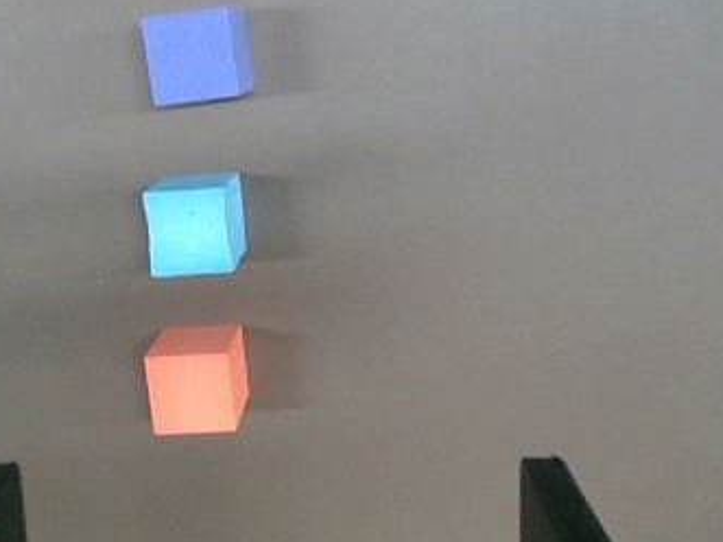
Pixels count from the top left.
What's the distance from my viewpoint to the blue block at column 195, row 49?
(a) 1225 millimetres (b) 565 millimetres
(b) 565 millimetres
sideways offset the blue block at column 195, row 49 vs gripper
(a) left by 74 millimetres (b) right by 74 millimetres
(a) left by 74 millimetres
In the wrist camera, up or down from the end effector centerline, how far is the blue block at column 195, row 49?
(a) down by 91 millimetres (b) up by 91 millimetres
(b) up by 91 millimetres
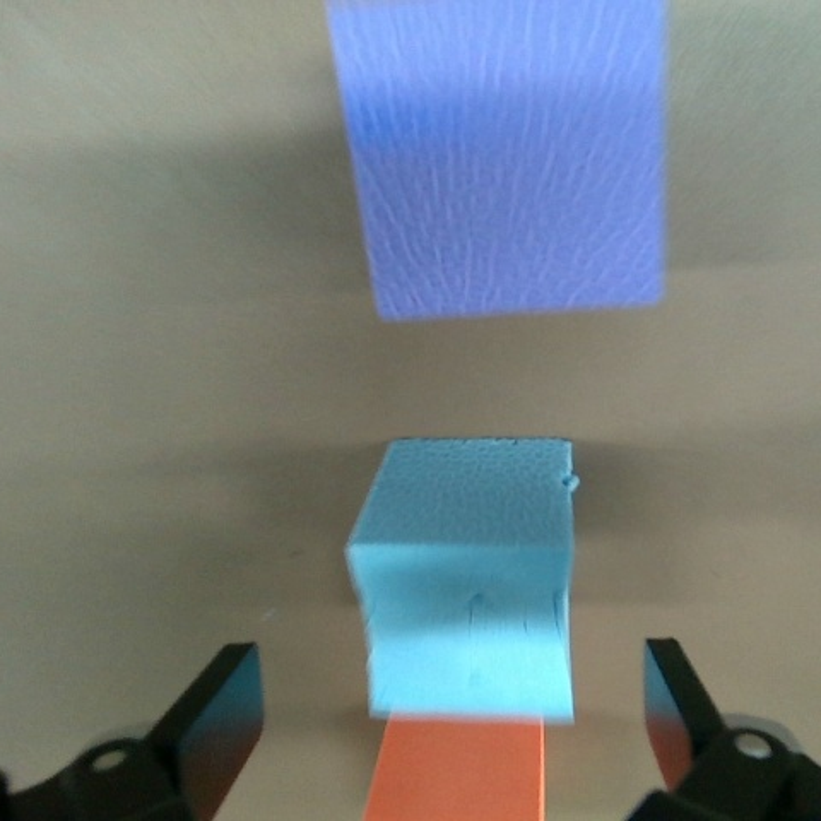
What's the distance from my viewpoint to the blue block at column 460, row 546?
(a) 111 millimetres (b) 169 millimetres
(b) 169 millimetres
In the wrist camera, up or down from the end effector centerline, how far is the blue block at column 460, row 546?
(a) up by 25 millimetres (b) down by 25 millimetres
(a) up by 25 millimetres
